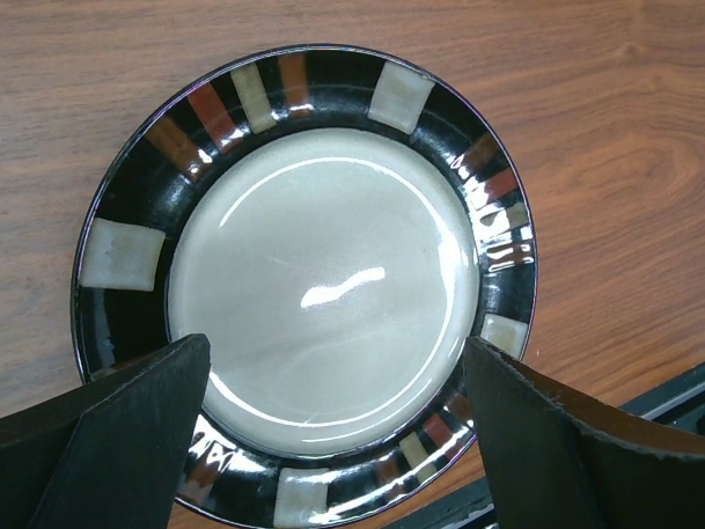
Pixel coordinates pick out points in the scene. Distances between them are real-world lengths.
The direct distance between the spot at pixel (500,315) and the spot at pixel (639,223) works out to 0.154m.
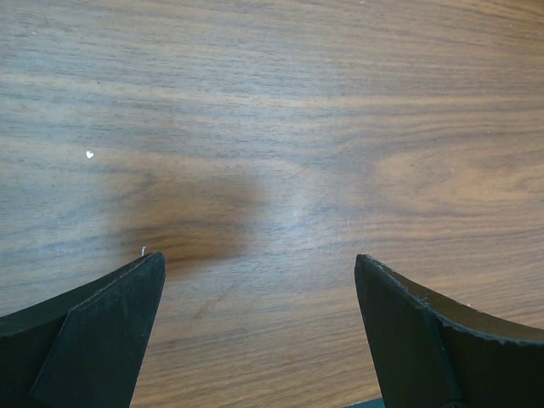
The direct distance between the spot at pixel (33,97) and the spot at pixel (100,262) works out to 0.091m.
